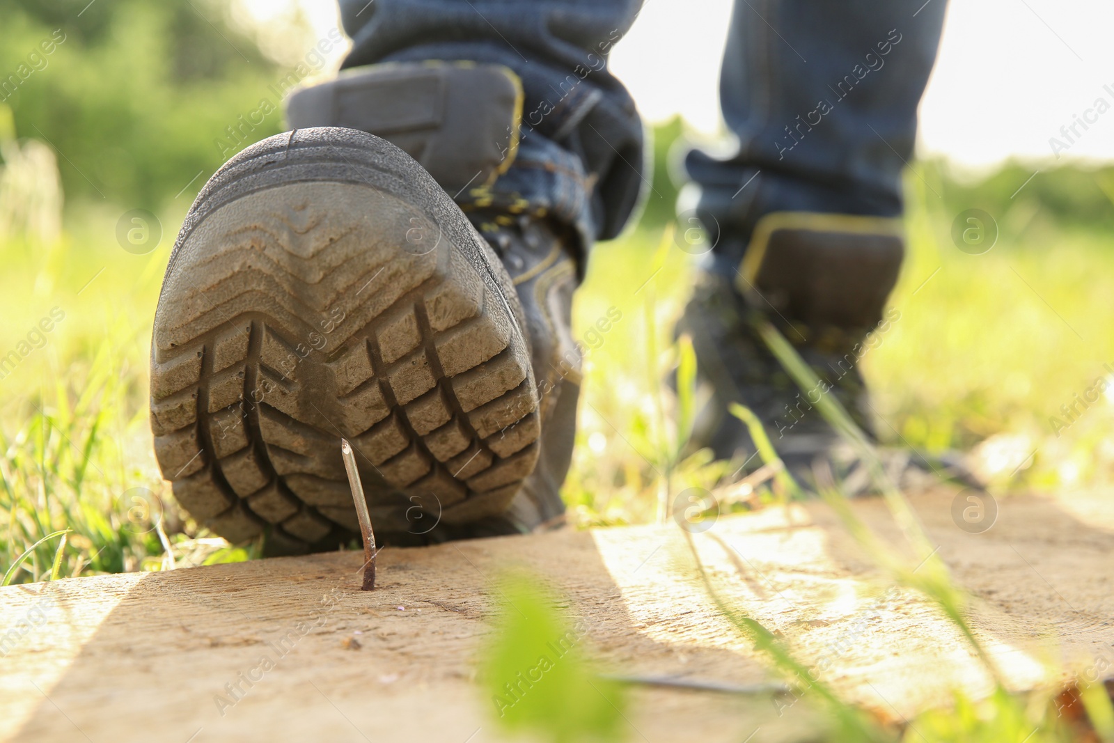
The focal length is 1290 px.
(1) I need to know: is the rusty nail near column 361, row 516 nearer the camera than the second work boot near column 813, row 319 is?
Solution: Yes
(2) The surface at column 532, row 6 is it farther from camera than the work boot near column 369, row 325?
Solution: Yes
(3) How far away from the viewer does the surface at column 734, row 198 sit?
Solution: 66.0 centimeters
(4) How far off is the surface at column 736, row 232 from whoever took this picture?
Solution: 67.0 centimeters
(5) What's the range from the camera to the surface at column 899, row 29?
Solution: 60.1 centimeters
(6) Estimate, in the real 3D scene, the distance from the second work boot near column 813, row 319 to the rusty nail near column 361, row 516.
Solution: 35.9 centimeters
